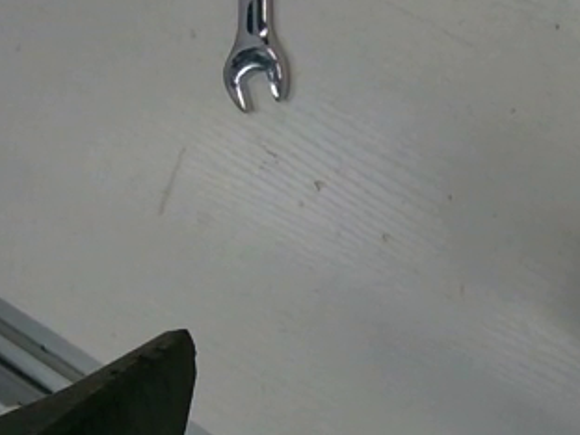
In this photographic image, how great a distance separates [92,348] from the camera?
325 millimetres

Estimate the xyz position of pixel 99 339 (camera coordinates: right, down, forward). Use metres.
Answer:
(-0.078, 0.051, 0.322)

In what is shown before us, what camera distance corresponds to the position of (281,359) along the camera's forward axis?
0.283 m

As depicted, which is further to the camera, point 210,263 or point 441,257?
point 210,263

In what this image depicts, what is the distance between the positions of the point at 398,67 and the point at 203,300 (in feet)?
0.390

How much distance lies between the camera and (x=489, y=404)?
9.70 inches

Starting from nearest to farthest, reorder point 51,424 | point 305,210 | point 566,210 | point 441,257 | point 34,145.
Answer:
point 51,424
point 566,210
point 441,257
point 305,210
point 34,145

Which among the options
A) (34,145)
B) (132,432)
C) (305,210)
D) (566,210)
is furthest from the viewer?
(34,145)

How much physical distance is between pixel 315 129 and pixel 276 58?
29mm

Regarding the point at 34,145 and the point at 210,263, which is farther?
the point at 34,145

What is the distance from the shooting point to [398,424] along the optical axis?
0.863 ft

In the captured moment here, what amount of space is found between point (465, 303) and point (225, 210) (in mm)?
98

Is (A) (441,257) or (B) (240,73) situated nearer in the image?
(A) (441,257)

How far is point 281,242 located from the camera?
0.910 feet

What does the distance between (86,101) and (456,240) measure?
161 millimetres

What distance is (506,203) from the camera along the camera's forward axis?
9.31 inches

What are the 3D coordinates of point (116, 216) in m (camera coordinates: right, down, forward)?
(-0.069, 0.000, 0.311)

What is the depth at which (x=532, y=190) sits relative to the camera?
0.762 feet

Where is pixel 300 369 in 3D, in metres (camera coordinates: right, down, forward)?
(0.004, 0.057, 0.280)

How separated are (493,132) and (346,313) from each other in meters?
0.084

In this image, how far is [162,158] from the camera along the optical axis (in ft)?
0.976

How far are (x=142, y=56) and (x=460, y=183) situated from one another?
135mm

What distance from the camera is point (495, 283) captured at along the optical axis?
0.791ft
